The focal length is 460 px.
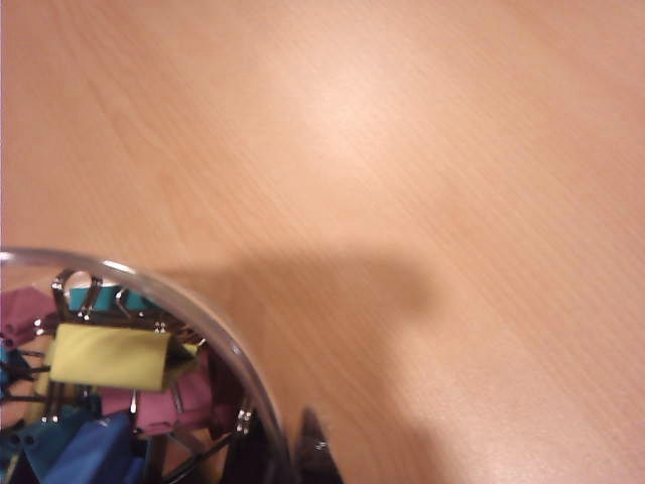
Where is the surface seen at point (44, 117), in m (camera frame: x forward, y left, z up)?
(0.236, 0.145, 0.063)

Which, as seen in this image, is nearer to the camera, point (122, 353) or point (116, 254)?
point (122, 353)

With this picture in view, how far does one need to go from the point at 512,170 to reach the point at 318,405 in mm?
114

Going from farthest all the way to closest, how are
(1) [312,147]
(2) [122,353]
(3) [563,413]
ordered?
(1) [312,147] → (3) [563,413] → (2) [122,353]

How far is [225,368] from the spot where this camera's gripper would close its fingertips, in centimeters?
3.2

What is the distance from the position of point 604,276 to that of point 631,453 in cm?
5.6

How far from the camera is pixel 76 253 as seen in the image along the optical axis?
0.675 feet

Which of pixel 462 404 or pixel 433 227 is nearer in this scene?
pixel 462 404

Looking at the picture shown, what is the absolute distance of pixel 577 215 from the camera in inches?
6.57

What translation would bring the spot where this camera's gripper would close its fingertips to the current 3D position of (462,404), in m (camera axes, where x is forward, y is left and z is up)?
(0.059, -0.054, -0.018)

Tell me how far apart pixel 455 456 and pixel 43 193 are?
0.213 m

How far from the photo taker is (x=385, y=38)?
208mm

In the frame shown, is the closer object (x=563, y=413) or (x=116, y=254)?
(x=563, y=413)

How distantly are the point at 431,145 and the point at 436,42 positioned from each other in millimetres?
50

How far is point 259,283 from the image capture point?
18.4 cm

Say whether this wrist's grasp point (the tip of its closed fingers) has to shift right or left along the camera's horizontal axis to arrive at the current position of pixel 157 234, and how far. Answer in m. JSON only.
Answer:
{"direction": "left", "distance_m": 0.066}

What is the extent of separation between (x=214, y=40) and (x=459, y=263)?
0.162 metres

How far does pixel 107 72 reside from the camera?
0.237 metres

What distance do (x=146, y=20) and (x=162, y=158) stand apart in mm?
86

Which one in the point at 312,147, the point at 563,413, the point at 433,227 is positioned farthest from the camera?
the point at 312,147

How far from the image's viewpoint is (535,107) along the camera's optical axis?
0.183m

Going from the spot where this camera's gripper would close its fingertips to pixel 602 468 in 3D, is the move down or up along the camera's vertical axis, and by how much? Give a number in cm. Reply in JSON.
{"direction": "down", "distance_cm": 3.3}

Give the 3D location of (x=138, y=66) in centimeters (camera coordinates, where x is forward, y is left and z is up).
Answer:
(23.4, 9.6, 8.9)

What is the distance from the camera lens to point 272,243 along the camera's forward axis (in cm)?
18.8

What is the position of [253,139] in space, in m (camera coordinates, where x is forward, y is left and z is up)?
(0.206, 0.034, 0.045)

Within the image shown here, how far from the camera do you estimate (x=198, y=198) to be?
20.2 centimetres

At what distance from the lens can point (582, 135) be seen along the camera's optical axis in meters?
0.176
